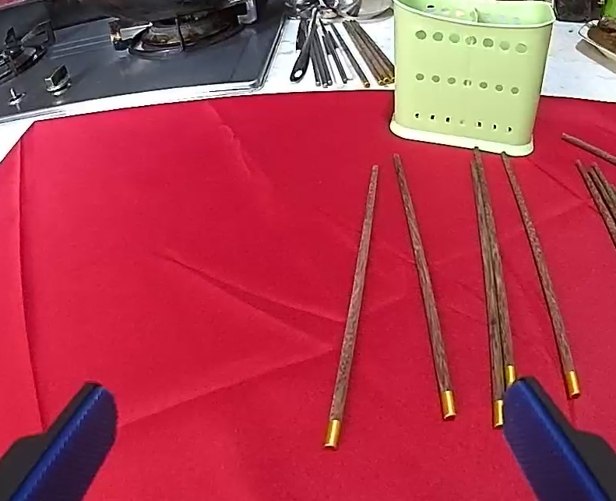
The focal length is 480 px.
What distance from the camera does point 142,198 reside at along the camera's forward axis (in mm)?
414

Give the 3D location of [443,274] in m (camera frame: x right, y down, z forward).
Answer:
(0.094, 0.017, 0.324)

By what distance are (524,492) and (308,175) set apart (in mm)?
303

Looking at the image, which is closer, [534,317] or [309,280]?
[534,317]

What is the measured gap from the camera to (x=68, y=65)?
2.263ft

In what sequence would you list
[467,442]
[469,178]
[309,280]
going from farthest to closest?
[469,178]
[309,280]
[467,442]

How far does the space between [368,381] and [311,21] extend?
61.9 cm

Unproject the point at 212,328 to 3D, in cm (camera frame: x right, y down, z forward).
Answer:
(-6.2, 5.1, 30.7)

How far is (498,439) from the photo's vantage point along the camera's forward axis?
23.6 cm

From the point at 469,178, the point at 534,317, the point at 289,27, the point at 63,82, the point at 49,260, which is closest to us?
the point at 534,317

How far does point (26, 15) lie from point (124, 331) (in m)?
0.958

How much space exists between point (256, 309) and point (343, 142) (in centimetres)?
20.7

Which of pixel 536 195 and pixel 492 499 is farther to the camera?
pixel 536 195

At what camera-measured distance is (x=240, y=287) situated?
1.086 ft

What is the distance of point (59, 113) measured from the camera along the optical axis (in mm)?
568

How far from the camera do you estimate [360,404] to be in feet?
0.858

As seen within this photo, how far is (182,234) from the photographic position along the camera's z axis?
0.374 m

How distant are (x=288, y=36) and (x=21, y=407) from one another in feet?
2.040

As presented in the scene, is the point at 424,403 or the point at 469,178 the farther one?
the point at 469,178

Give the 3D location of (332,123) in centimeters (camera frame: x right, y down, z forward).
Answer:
(2.4, -12.9, 47.6)

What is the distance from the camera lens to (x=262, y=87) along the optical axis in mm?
558

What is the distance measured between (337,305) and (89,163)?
321 mm

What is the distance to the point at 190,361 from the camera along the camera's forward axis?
0.289 meters
